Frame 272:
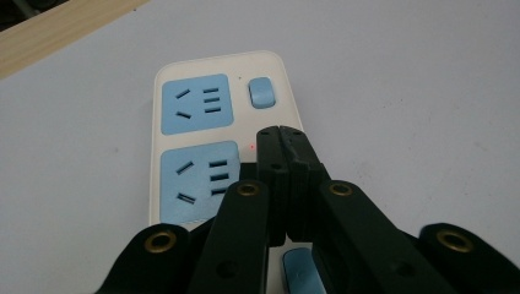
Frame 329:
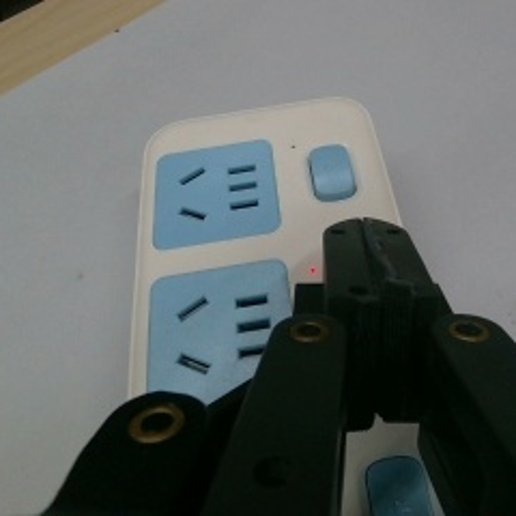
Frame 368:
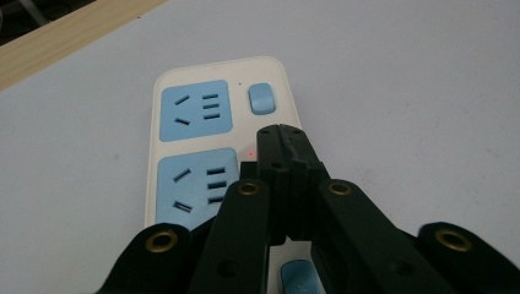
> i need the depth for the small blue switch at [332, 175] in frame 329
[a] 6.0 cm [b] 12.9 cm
b
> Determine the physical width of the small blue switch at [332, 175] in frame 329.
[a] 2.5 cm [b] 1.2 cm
b
